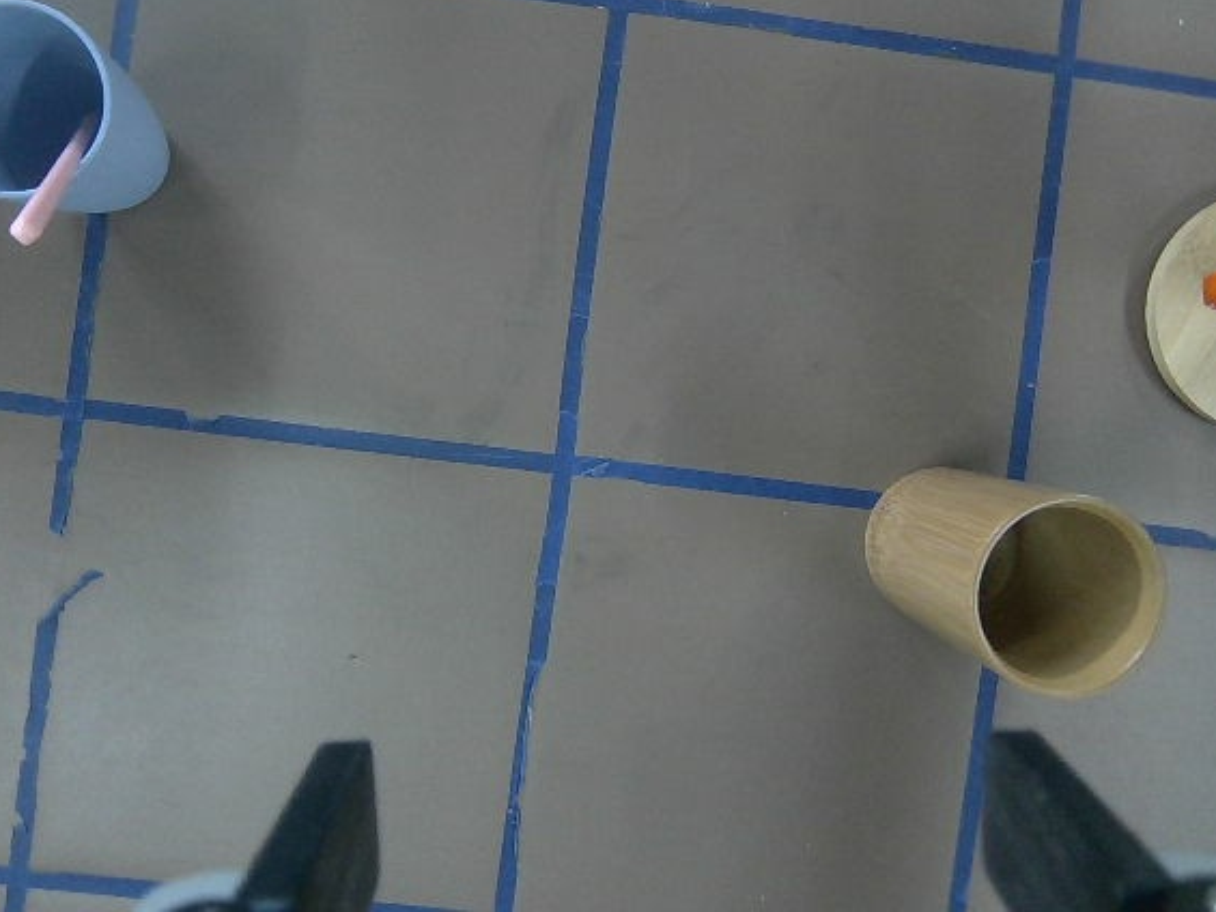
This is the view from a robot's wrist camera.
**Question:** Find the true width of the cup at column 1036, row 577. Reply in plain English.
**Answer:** Around 75 mm, I'd say.

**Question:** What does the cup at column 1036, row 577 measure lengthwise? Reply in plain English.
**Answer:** I make the cup at column 1036, row 577 about 140 mm.

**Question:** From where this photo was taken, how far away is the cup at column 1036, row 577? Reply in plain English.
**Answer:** It's roughly 490 mm from the lens.

